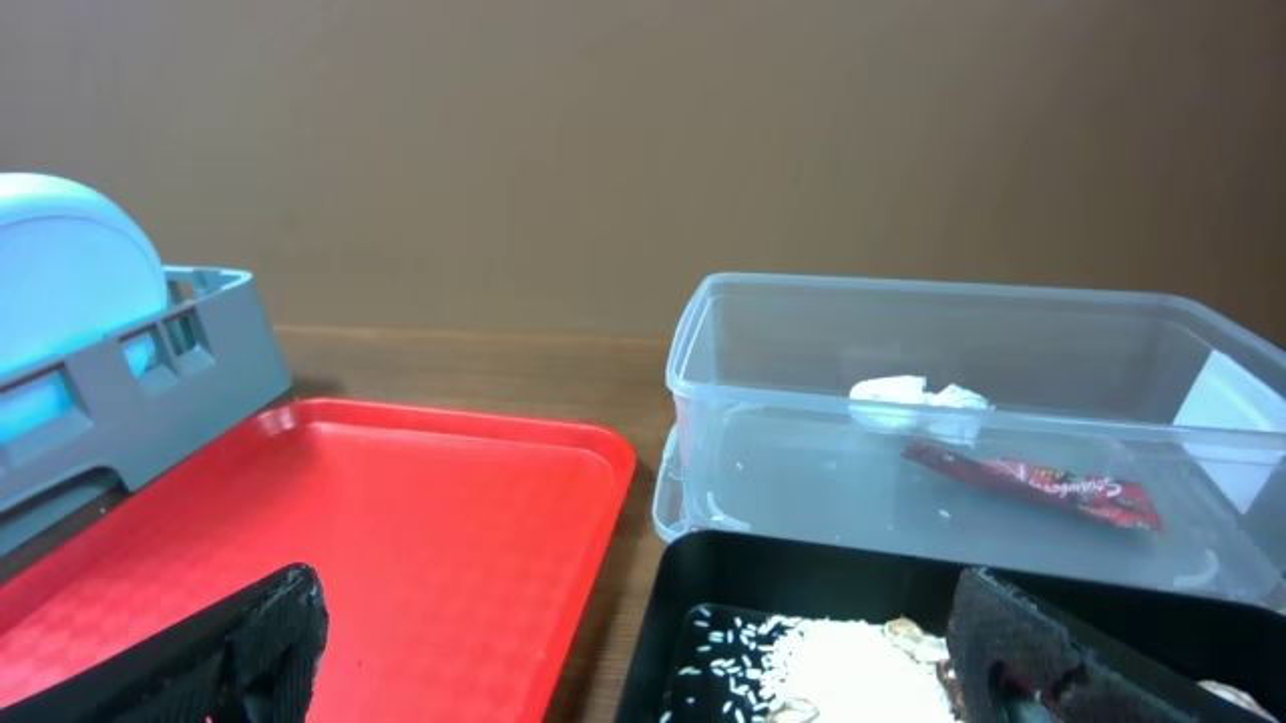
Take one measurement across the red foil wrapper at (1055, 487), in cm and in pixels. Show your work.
Actual span ≈ 12.2 cm
Edge pixels: (907, 450), (1155, 512)
Span in pixels = sqrt((1155 - 907)^2 + (512 - 450)^2) = 256 px
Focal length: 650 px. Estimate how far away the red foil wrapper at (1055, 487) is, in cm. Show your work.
Distance = focal length * actual span / span in pixels = 650 * 12.2 / 256 = 31.0 cm
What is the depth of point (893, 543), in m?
0.35
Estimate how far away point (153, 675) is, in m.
0.06
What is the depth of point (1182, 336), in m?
0.40
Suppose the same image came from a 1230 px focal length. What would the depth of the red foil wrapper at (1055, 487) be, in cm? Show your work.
Distance = focal length * actual span / span in pixels = 1230 * 12.2 / 256 = 58.6 cm
